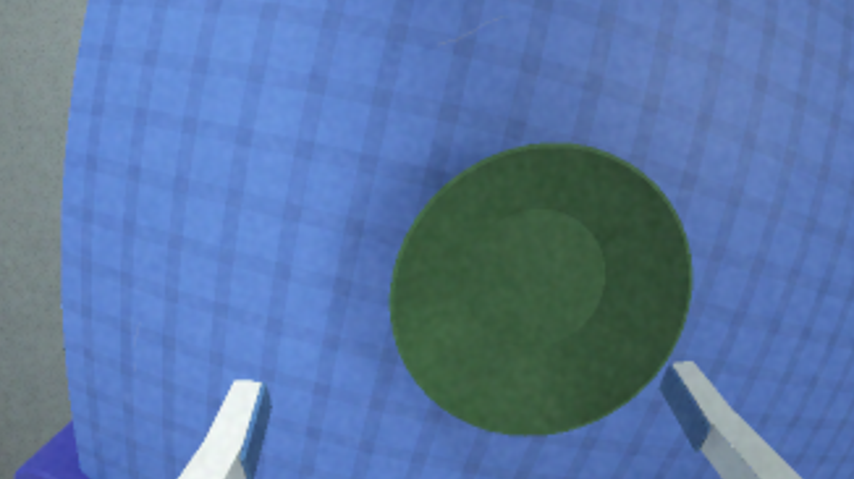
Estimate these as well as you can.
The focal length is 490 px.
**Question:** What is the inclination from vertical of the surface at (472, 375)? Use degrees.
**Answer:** 46 degrees

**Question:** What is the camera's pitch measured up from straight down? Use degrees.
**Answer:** 14 degrees

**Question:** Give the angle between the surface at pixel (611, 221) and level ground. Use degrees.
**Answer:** 41 degrees

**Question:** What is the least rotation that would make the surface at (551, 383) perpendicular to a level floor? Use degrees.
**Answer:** 47 degrees

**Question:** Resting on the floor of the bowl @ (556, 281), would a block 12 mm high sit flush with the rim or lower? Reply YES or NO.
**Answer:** YES

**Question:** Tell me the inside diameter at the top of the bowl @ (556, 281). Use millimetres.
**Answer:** 107 mm

